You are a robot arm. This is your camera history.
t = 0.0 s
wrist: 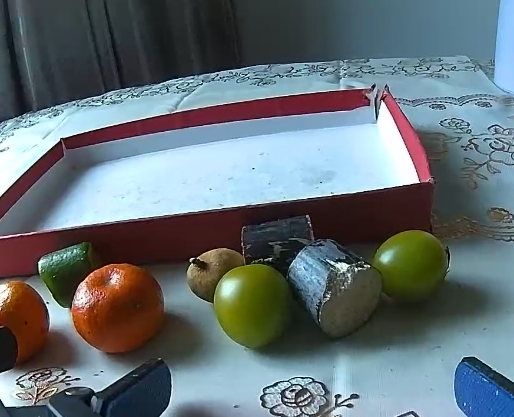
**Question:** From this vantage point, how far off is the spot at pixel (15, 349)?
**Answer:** about 16.5 centimetres

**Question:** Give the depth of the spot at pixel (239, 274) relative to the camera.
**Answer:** about 18.3 centimetres

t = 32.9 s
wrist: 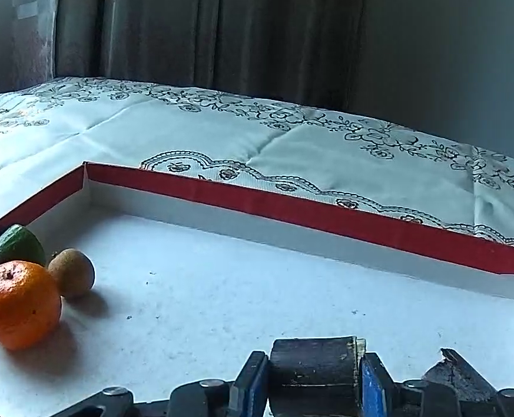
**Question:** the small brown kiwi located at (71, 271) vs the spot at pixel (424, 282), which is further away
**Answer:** the spot at pixel (424, 282)

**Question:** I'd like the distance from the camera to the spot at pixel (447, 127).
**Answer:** about 107.1 centimetres

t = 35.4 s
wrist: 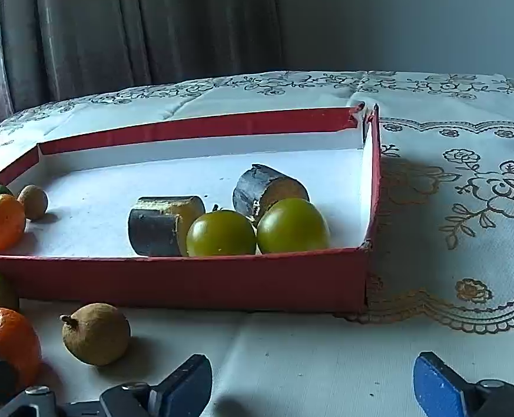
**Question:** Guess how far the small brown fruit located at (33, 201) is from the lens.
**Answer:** about 30.8 centimetres

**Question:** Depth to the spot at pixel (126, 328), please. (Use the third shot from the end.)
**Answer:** about 18.4 centimetres

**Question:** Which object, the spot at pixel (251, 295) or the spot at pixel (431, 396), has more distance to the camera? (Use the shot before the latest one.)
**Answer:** the spot at pixel (251, 295)

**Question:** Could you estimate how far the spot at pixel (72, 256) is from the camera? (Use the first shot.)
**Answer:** about 22.2 centimetres

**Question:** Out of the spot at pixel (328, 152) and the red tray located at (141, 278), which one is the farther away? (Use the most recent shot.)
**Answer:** the spot at pixel (328, 152)

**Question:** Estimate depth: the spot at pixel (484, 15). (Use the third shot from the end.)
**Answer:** about 96.1 centimetres

